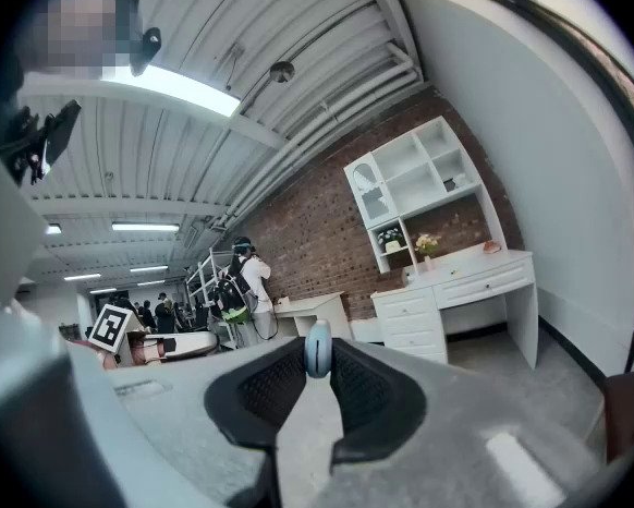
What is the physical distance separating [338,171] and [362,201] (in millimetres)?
736

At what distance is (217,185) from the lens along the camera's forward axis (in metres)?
2.52

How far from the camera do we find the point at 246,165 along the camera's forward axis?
230.3 centimetres

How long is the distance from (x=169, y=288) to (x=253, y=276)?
5431 mm

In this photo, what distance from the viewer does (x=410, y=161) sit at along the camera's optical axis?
1326 millimetres

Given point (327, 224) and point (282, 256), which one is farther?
point (282, 256)

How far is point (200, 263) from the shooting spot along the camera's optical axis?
129.50 inches

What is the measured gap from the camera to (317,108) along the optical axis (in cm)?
167.6

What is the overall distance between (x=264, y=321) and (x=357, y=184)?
5.412ft

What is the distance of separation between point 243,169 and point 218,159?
1.458 ft

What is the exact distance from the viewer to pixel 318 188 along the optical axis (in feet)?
6.81

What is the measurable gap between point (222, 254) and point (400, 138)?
3.19 meters

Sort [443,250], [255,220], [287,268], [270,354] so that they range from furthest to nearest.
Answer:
[255,220] → [287,268] → [443,250] → [270,354]

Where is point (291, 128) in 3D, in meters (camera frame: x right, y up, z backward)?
(-0.353, 1.713, -1.904)

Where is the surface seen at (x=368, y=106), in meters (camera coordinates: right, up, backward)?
(0.570, 1.650, -1.418)

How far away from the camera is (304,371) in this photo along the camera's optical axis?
0.321 ft

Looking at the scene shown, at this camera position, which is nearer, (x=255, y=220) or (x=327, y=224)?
(x=327, y=224)

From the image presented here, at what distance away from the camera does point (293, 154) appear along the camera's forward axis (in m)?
1.91

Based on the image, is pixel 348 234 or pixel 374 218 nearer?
pixel 374 218

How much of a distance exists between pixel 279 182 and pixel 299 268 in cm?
141.2

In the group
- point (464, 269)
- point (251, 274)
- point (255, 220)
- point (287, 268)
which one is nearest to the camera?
point (464, 269)

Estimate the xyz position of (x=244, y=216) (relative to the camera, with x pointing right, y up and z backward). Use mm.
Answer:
(-1487, 772, -3173)

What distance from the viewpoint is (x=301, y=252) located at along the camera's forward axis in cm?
230.1
